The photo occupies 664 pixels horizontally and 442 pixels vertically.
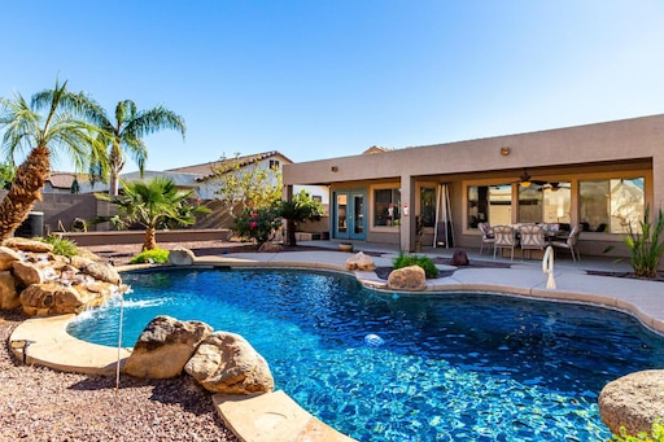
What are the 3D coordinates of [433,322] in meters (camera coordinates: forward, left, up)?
(6.12, -1.68, -1.65)

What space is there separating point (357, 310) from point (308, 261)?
15.4ft

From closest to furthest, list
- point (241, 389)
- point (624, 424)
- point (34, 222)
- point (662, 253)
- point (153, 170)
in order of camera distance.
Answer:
1. point (624, 424)
2. point (241, 389)
3. point (662, 253)
4. point (34, 222)
5. point (153, 170)

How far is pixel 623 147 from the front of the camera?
860 centimetres

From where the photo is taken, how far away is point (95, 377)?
3997 mm

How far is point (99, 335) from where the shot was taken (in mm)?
5803

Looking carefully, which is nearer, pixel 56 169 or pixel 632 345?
pixel 632 345

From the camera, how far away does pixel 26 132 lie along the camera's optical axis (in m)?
6.33

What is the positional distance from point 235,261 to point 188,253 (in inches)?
56.1

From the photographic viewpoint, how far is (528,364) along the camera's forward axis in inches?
172

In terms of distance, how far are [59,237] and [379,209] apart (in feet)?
38.3

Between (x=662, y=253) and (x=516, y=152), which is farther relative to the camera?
(x=516, y=152)

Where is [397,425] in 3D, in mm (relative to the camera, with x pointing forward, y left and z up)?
(3262, -573, -1758)

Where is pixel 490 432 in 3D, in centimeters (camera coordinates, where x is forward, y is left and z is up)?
(310, -133, -175)

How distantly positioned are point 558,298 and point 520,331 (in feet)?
6.47

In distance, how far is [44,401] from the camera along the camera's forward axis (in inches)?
135

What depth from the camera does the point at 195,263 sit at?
1192 cm

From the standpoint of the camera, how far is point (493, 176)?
538 inches

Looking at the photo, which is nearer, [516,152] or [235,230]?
[516,152]

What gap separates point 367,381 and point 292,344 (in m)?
1.54

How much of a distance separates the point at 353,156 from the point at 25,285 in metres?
10.7

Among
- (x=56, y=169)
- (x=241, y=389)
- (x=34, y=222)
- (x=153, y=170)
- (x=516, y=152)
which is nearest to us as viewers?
(x=241, y=389)

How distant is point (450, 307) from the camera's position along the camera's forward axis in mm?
6903
